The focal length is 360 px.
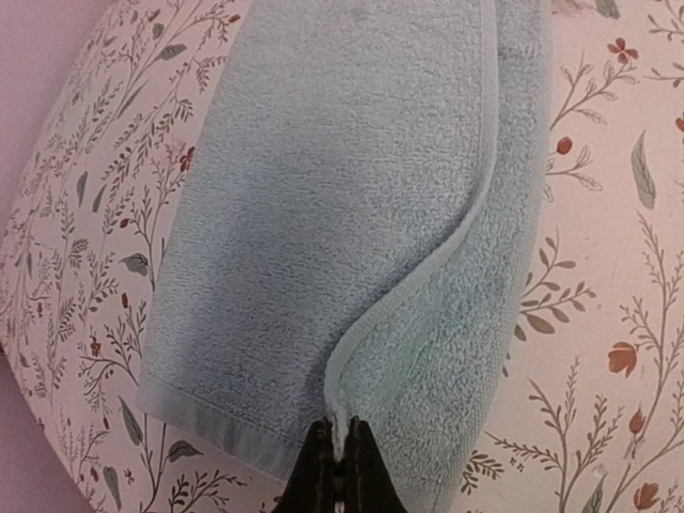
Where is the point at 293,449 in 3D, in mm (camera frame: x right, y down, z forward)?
(-19, 82, 136)

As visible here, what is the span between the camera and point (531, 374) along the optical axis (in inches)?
4.25

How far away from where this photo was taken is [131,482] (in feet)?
0.556

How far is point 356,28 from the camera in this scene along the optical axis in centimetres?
15.9

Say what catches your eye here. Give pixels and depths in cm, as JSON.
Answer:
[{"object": "towel", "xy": [353, 214], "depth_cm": 14.5}]

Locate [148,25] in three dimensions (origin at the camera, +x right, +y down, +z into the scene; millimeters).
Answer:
(-177, -211, 262)

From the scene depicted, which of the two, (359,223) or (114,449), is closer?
(359,223)

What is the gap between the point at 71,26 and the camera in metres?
0.321

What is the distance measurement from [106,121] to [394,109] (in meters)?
0.245

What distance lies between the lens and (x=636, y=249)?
0.327 feet

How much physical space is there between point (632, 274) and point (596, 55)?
0.094m

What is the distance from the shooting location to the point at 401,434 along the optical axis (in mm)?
121

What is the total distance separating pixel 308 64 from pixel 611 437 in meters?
0.208

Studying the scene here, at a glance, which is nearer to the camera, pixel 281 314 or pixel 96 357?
pixel 281 314

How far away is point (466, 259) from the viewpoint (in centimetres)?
12.4

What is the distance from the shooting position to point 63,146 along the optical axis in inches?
11.09

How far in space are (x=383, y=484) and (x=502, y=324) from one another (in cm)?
7.4

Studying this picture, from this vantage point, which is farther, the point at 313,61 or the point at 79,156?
the point at 79,156
